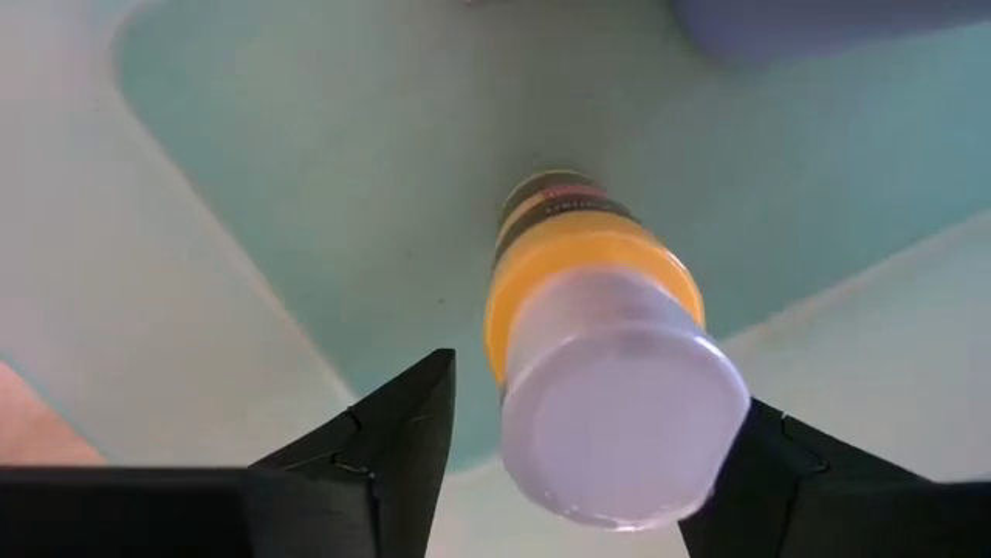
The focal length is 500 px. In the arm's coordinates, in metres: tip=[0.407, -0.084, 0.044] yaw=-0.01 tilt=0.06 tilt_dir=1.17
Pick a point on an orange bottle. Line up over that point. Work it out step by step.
Orange bottle: at (581, 295)
Going straight down, the gripper lands at: (546, 371)
Offset right in the image ~ 0.001 m
Offset up in the image ~ 0.030 m
Image right, in the arm's axes = (cos(yaw), sin(yaw)) = (cos(-0.01), sin(-0.01)) = (1.000, -0.010)
Image up, in the arm's axes = (-sin(yaw), cos(yaw)) = (0.010, 1.000)
Move = offset right * image right + offset up * image up = 0.001 * (1.000, -0.010) + 0.030 * (0.010, 1.000) = (0.001, 0.030) m
Target = tip + move = (0.407, -0.084) + (0.001, 0.030) = (0.408, -0.054) m
Distance to move = sqrt(0.001**2 + 0.030**2) = 0.030 m
Lined up to begin with (within 0.02 m)? 0.030 >= 0.02, so no
